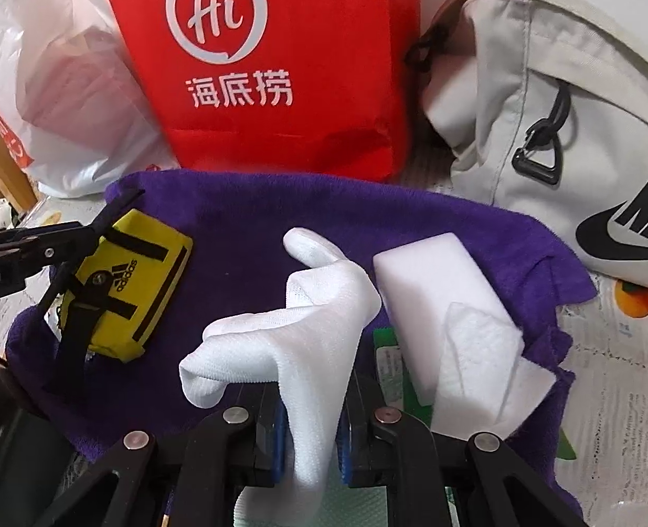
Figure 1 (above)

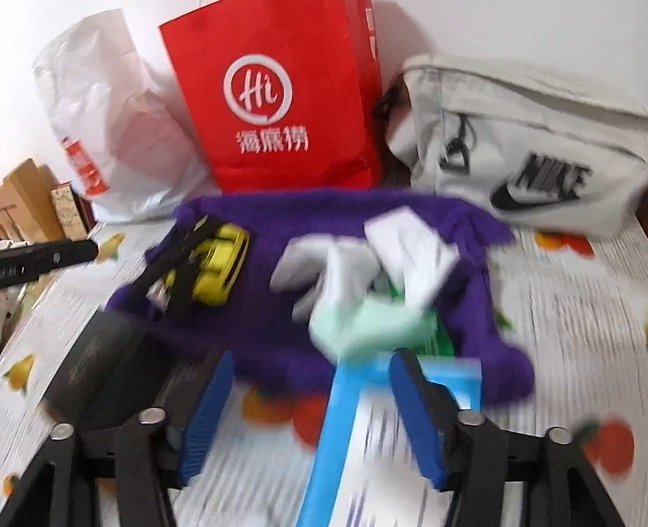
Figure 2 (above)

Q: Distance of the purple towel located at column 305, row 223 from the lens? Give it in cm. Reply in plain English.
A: Seen from the camera, the purple towel located at column 305, row 223 lies at a depth of 37.1 cm.
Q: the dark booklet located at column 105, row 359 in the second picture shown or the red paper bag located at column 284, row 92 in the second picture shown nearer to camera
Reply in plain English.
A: Between the dark booklet located at column 105, row 359 in the second picture shown and the red paper bag located at column 284, row 92 in the second picture shown, the one closer to the camera is the dark booklet.
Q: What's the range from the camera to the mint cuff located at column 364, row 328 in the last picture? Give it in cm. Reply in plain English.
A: The estimated depth of the mint cuff located at column 364, row 328 in the last picture from the camera is 20.7 cm.
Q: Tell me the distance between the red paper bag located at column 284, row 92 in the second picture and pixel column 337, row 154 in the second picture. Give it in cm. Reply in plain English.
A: In the real scene, the red paper bag located at column 284, row 92 in the second picture and pixel column 337, row 154 in the second picture are separated by 9.3 cm, point to point.
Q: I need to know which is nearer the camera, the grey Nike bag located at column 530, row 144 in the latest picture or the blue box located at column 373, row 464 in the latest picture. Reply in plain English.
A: Of the grey Nike bag located at column 530, row 144 in the latest picture and the blue box located at column 373, row 464 in the latest picture, the camera is closer to the blue box.
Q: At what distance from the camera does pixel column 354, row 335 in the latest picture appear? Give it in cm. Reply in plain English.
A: Pixel column 354, row 335 in the latest picture has a depth from the camera of 20.2 cm.
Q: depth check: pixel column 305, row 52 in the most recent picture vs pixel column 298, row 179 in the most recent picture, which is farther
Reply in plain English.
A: In terms of distance to the camera, between pixel column 305, row 52 in the most recent picture and pixel column 298, row 179 in the most recent picture the larger belongs to pixel column 298, row 179 in the most recent picture.
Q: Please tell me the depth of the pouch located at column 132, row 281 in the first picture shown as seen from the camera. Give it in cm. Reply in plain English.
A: Seen from the camera, the pouch located at column 132, row 281 in the first picture shown lies at a depth of 18.6 cm.
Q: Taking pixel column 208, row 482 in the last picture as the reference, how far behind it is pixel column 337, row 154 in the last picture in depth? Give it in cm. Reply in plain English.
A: With pixel column 208, row 482 in the last picture set to zero depth, pixel column 337, row 154 in the last picture sits at 16.2 cm.
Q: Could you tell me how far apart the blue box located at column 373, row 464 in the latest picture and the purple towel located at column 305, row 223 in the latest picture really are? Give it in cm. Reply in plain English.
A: The straight-line distance between the blue box located at column 373, row 464 in the latest picture and the purple towel located at column 305, row 223 in the latest picture is 27.8 cm.
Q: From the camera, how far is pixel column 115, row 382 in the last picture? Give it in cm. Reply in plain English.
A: The camera sees pixel column 115, row 382 in the last picture at a depth of 19.8 cm.
